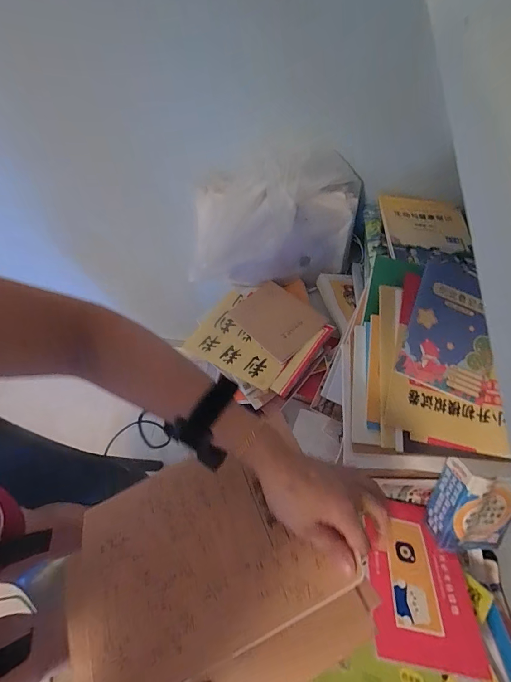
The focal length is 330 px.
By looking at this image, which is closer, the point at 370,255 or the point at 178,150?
the point at 178,150

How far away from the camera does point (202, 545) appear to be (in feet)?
1.113

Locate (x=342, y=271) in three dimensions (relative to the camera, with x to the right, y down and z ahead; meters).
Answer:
(0.210, -0.167, 0.795)

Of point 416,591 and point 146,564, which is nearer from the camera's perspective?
point 146,564

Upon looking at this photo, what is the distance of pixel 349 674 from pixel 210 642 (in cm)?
23.6

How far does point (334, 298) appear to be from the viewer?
2.363 feet

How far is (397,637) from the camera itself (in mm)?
429

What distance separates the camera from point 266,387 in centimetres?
66.0

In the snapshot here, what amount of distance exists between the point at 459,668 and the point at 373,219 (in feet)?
2.374

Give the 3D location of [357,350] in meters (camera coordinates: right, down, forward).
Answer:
(0.166, 0.015, 0.543)

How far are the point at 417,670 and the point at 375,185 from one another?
2.566 ft

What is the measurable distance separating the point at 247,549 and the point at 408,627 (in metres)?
0.287

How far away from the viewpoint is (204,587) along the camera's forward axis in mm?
318

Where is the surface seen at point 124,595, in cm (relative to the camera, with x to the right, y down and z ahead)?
(-12.5, 24.3, 32.7)

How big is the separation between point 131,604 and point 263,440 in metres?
0.201

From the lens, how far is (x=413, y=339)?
0.516m

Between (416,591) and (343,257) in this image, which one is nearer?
(416,591)

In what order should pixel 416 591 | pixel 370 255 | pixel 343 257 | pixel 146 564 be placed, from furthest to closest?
pixel 343 257 → pixel 370 255 → pixel 416 591 → pixel 146 564

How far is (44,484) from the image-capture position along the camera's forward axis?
65.7 cm

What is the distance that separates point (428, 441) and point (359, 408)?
4.15 inches

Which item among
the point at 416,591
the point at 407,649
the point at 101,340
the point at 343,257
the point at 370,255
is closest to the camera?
the point at 101,340

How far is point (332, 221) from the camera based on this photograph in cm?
70.1

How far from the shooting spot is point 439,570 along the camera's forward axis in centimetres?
49.2
